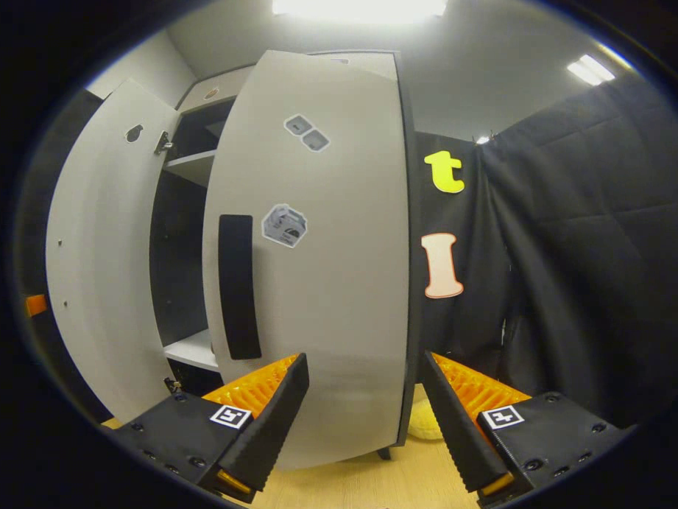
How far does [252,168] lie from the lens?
1.068 feet

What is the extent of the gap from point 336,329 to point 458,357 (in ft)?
3.104

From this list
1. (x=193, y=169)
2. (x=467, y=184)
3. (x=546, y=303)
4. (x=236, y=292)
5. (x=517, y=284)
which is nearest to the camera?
(x=236, y=292)

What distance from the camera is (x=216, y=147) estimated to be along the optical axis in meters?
0.592

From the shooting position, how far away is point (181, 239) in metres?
0.509

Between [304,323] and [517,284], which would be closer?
[304,323]

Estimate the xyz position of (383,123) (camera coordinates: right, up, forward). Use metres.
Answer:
(0.067, 0.253, 0.338)

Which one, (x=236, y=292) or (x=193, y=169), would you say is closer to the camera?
(x=236, y=292)

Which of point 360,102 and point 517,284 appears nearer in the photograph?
point 360,102

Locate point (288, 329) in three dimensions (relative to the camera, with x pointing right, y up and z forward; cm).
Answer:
(-7.4, -12.1, 31.9)

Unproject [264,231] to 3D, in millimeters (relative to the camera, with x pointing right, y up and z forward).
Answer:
(-106, 36, 321)

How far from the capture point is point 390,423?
313 millimetres

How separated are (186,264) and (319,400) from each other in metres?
0.490

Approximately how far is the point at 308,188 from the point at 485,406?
0.339 metres

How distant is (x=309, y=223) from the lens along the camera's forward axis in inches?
12.89

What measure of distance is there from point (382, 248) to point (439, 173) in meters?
1.010

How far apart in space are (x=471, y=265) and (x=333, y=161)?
0.933m

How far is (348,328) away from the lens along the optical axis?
32.1cm

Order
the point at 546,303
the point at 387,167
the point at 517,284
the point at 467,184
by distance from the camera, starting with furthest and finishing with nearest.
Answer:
the point at 467,184 → the point at 517,284 → the point at 546,303 → the point at 387,167

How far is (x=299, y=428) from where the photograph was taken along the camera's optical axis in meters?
0.310

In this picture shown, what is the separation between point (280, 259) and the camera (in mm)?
323

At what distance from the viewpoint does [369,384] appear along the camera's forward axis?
0.317 m

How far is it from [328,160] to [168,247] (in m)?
0.435
